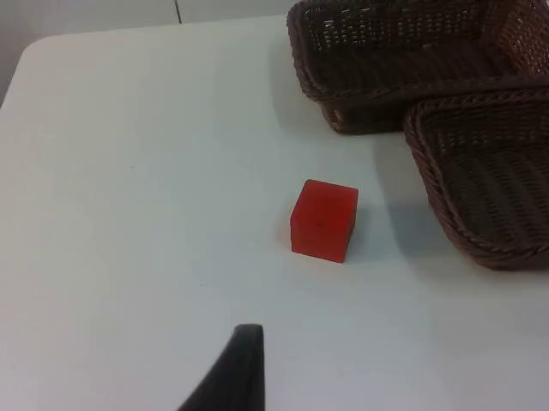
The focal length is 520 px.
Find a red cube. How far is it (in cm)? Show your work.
Position in the image: (324, 210)
Opposite edges: (314, 256), (331, 184)
Size in pixels = √((331 - 314)² + (256 - 184)²) = 74 px
Real size ≈ 6.6 cm
Depth = focal length · real size / size in pixels = 520 · 6.6 / 74 = 46.4 cm
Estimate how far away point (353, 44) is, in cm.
63.3
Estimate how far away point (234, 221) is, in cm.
49.9
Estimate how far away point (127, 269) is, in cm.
47.1
